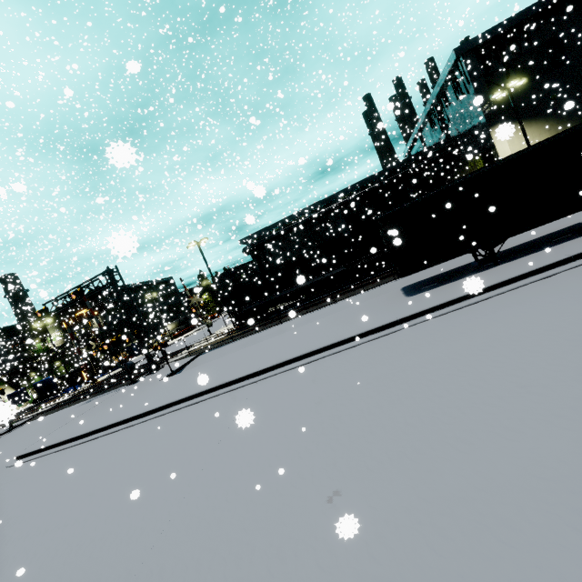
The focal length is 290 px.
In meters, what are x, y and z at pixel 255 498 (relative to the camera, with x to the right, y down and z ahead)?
(-0.57, 3.41, 4.77)

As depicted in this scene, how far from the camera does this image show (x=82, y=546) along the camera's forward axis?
5.51 m

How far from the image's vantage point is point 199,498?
5.40 m

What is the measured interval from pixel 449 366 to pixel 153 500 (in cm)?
680

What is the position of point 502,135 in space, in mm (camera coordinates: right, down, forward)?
(2292, -1691, 3154)

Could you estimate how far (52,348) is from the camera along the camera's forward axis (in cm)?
5572

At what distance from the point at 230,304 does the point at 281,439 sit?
22.1 metres

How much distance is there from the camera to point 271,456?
5734 mm

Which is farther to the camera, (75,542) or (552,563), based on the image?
(75,542)

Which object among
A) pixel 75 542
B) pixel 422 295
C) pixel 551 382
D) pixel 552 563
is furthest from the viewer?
pixel 422 295

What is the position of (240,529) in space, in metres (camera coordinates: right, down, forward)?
(-0.74, 3.51, 4.28)

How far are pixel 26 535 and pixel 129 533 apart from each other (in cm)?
381

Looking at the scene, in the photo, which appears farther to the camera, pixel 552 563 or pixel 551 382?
pixel 551 382

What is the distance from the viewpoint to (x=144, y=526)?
17.4 feet

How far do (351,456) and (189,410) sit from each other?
783 centimetres

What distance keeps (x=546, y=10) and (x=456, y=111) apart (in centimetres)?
914

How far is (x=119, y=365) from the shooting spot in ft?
71.4

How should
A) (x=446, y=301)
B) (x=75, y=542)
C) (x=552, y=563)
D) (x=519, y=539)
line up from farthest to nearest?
1. (x=446, y=301)
2. (x=75, y=542)
3. (x=519, y=539)
4. (x=552, y=563)

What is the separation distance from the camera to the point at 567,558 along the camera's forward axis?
8.12 ft

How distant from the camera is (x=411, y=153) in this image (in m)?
54.8

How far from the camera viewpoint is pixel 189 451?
7488 millimetres

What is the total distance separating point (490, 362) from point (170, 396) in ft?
40.0

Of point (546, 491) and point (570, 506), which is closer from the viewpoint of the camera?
point (570, 506)
